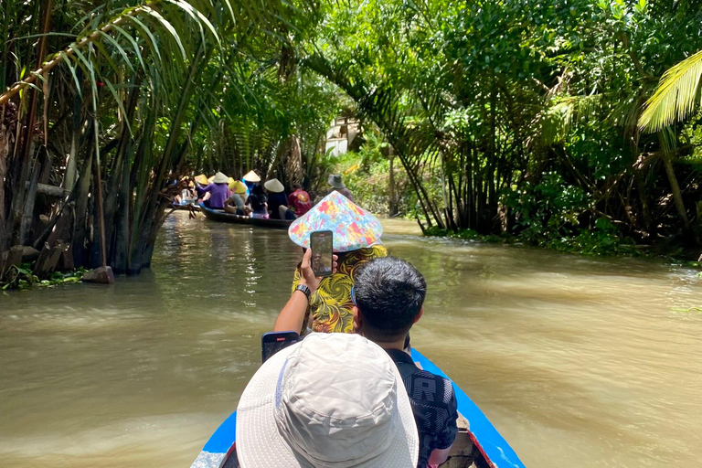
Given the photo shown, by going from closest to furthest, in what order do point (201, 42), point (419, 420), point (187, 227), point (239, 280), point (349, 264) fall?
1. point (419, 420)
2. point (349, 264)
3. point (201, 42)
4. point (239, 280)
5. point (187, 227)

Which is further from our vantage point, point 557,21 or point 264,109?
point 264,109

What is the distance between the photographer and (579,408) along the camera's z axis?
3.79 meters

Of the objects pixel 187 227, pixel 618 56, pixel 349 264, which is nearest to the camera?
pixel 349 264

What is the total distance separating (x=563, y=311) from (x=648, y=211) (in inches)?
227

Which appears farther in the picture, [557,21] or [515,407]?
[557,21]

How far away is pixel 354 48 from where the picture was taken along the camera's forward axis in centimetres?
1259

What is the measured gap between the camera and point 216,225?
1636 cm

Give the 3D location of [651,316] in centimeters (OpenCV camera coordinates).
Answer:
(277, 76, 609)

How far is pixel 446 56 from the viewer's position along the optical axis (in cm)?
1094

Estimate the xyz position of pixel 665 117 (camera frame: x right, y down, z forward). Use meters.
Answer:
(3.48, -1.29, 7.30)

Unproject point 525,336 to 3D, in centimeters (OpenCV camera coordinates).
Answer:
(140, 83, 532)

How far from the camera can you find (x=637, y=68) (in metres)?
9.32

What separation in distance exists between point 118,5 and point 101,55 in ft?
3.20

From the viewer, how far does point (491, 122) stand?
12000 millimetres

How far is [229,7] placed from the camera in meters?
4.31

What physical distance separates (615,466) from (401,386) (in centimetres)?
206

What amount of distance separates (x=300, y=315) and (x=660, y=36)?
793cm

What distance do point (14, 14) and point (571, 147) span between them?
847cm

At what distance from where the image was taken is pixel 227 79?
23.2 ft

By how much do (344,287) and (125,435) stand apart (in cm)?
141

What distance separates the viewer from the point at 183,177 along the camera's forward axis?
771 cm

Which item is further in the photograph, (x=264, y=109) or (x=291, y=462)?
(x=264, y=109)
